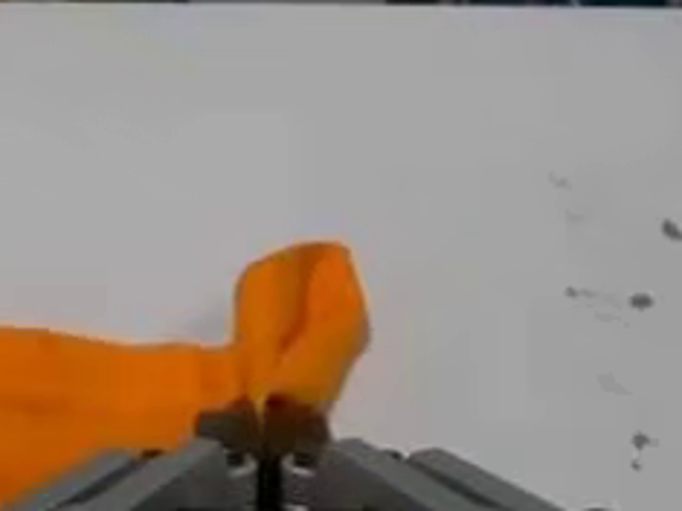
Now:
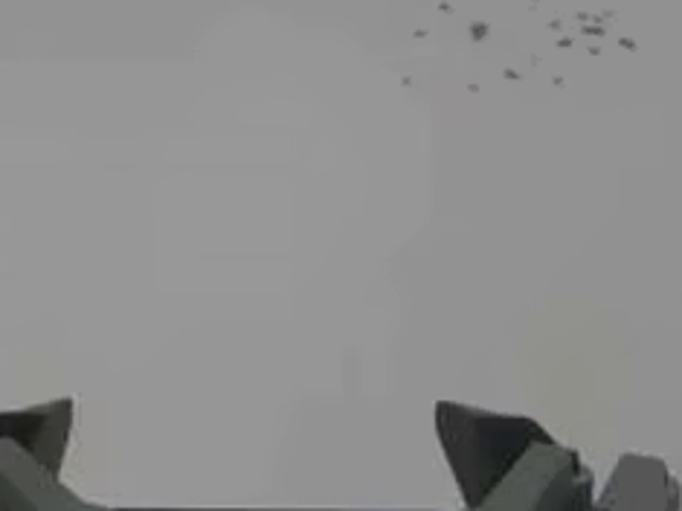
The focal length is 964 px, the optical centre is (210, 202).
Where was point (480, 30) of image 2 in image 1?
out of view
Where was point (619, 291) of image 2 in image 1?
out of view
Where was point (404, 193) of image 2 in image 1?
out of view
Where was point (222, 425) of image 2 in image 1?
out of view
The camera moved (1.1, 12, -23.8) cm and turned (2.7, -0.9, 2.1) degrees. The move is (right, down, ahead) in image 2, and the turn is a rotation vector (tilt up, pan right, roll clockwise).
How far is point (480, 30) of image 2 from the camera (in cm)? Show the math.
Match in image 1: out of view, so can't triangulate
Depth: about 48.0 cm
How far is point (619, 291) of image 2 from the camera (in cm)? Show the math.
Match in image 1: out of view, so can't triangulate
Depth: about 33.3 cm
